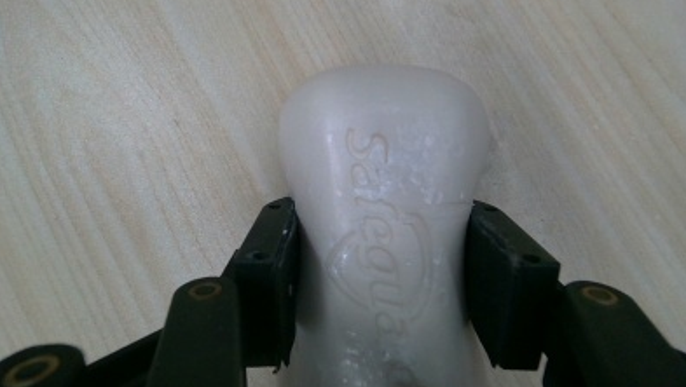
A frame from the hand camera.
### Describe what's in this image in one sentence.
A pale bar of soap with embossed lettering sits between two black gripper fingers above a light wood-grain surface.

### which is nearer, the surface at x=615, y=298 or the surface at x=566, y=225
the surface at x=615, y=298

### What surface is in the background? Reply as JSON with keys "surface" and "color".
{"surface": "wood-grain", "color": "light beige"}

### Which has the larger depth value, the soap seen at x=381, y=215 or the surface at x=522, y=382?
the surface at x=522, y=382

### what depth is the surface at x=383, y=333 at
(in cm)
6.8 cm

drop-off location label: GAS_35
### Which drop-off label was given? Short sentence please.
The drop-off label is GAS_35.

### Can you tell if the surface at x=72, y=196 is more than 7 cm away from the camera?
yes

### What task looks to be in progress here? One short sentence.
The gripper seems to be grasping a bar of soap.

